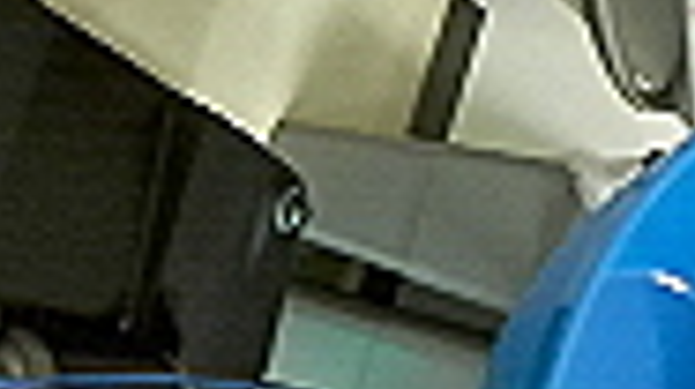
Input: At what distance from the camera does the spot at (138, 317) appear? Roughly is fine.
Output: 0.65 m
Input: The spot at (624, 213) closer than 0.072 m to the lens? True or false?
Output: False
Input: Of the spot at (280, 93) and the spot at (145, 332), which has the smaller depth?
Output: The spot at (145, 332)
